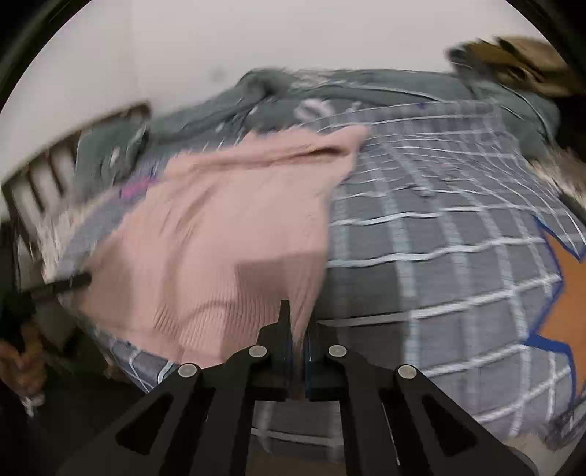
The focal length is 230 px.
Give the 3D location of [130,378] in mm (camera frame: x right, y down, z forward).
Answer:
(-163, 125, 148)

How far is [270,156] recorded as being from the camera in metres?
0.32

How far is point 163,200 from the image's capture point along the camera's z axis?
9.87 inches

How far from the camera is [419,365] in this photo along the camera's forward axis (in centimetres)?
10.2

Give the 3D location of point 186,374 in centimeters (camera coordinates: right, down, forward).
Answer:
(-3.7, 4.2, 6.1)

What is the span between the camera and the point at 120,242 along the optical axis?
0.21 meters

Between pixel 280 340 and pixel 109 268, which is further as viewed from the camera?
pixel 109 268

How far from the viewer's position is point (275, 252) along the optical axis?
0.15m

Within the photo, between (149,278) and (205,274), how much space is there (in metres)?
0.07

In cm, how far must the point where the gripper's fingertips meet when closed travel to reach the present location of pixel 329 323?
2.1

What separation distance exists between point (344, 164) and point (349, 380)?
0.843 feet

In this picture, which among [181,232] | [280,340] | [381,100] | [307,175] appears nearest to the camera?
[280,340]

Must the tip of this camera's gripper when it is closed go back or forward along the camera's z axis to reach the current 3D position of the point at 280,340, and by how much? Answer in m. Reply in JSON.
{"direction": "back", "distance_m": 0.043}

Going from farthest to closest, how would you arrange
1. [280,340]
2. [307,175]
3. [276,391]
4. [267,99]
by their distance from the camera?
1. [267,99]
2. [307,175]
3. [280,340]
4. [276,391]

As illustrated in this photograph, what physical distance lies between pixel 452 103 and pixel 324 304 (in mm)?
525

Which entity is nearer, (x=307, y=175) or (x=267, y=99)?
(x=307, y=175)

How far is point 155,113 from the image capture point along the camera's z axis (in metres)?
0.96

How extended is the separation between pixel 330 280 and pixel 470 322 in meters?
0.10

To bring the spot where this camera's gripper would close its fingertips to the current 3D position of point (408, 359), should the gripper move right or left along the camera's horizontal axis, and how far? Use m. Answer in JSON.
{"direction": "right", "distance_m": 0.062}

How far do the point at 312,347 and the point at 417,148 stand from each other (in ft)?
1.21

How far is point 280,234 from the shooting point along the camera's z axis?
6.36 inches

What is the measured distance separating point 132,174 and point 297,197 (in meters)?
0.63

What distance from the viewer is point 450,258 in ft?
0.42

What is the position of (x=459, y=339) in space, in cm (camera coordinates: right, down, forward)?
(9.5, 5.3, 10.0)

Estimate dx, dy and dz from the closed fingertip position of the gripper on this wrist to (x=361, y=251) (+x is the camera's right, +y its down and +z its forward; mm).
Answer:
(43, -35, 21)

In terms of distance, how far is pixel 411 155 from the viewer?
11.52 inches

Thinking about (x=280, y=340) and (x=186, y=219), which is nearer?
(x=280, y=340)
